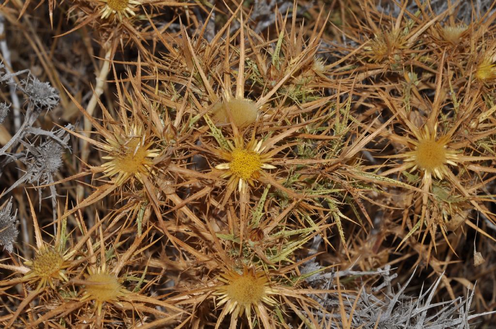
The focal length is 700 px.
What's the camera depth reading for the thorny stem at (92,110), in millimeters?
About 392 mm from the camera.

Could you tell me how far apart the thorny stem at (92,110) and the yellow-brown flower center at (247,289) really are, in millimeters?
Around 148 mm.

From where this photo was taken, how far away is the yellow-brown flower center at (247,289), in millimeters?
Somewhere near 308 mm.

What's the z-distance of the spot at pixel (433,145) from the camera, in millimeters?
Approximately 337 mm.

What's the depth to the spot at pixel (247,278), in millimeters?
About 311 mm.

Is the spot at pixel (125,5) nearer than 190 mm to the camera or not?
No.

